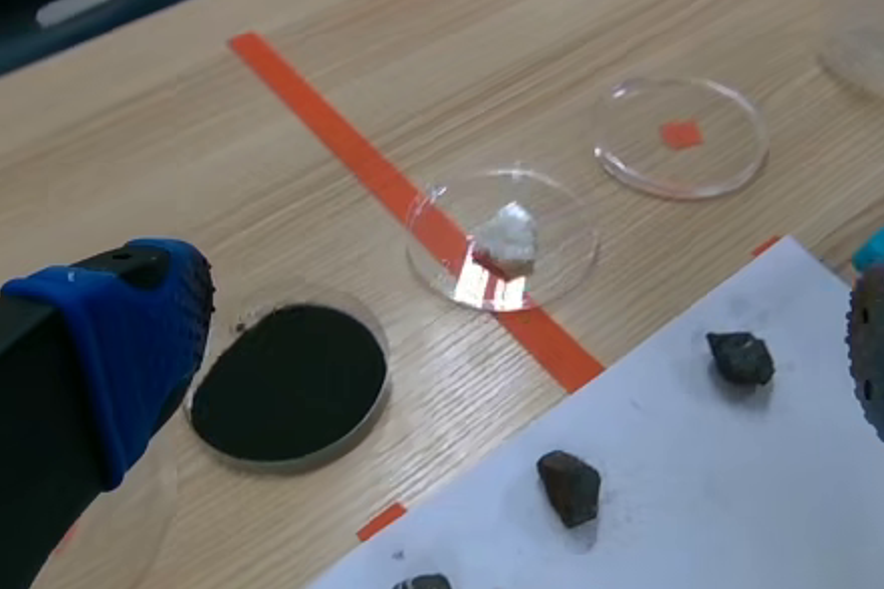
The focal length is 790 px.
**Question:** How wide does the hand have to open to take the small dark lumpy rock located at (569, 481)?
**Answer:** roughly 2.0 cm

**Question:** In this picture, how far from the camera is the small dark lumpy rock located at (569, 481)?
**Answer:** roughly 28.1 cm

